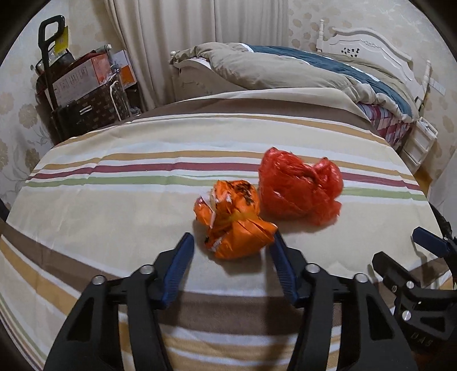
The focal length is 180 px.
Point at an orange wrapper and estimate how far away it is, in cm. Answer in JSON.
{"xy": [237, 232], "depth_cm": 9.7}
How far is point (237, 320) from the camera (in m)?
0.091
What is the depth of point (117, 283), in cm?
6.2
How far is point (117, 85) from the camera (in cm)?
85.4
